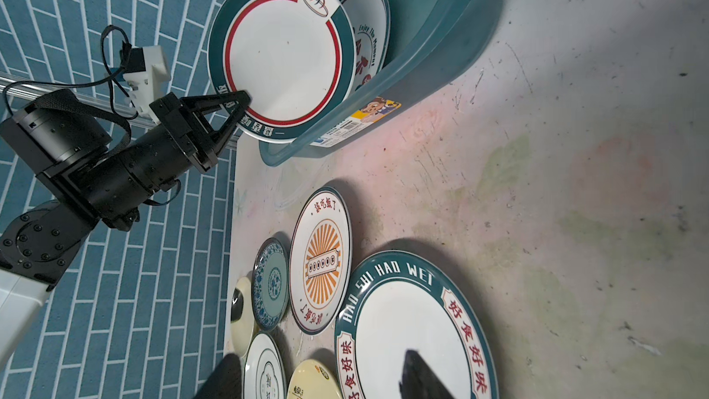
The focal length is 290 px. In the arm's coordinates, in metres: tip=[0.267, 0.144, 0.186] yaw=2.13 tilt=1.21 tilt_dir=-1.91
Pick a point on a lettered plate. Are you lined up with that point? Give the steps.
Lettered plate: at (405, 309)
Spot straight below the gripper: (560, 341)
Gap right in the picture ≈ -0.122 m
Gap up in the picture ≈ 0.018 m
Picture right, in the arm's axes = (cos(yaw), sin(yaw)) = (cos(2.13), sin(2.13)) = (-0.531, 0.848)
Picture up, in the arm's axes = (-sin(yaw), cos(yaw)) = (-0.848, -0.531)
Move = gap right × picture right + gap up × picture up = -0.122 × (-0.531, 0.848) + 0.018 × (-0.848, -0.531) = (0.050, -0.113) m
New position = tip + move = (0.267, 0.144) + (0.050, -0.113) = (0.317, 0.031) m
Distance to move = √(0.050² + (-0.113)²) = 0.124 m
Lined up (within 0.02 m)? 0.124 ≥ 0.02, so no
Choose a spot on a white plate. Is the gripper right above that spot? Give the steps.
White plate: at (322, 240)
Spot straight below the gripper: (560, 341)
Gap right in the picture ≈ -0.257 m
Gap up in the picture ≈ 0.106 m
Picture right, in the arm's axes = (cos(yaw), sin(yaw)) = (cos(2.13), sin(2.13)) = (-0.531, 0.848)
Picture up, in the arm's axes = (-sin(yaw), cos(yaw)) = (-0.848, -0.531)
Move = gap right × picture right + gap up × picture up = -0.257 × (-0.531, 0.848) + 0.106 × (-0.848, -0.531) = (0.047, -0.274) m
New position = tip + move = (0.267, 0.144) + (0.047, -0.274) = (0.314, -0.130) m
Distance to move = √(0.047² + (-0.274)²) = 0.278 m
Lined up (within 0.02 m)? 0.278 ≥ 0.02, so no
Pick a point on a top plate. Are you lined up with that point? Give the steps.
Top plate: at (281, 43)
Spot straight below the gripper: (560, 341)
Gap right in the picture ≈ -0.155 m
Gap up in the picture ≈ 0.293 m
Picture right, in the arm's axes = (cos(yaw), sin(yaw)) = (cos(2.13), sin(2.13)) = (-0.531, 0.848)
Picture up, in the arm's axes = (-sin(yaw), cos(yaw)) = (-0.848, -0.531)
Move = gap right × picture right + gap up × picture up = -0.155 × (-0.531, 0.848) + 0.293 × (-0.848, -0.531) = (-0.166, -0.287) m
New position = tip + move = (0.267, 0.144) + (-0.166, -0.287) = (0.101, -0.143) m
Distance to move = √((-0.166)² + (-0.287)²) = 0.332 m
Lined up (within 0.02 m)? 0.332 ≥ 0.02, so no
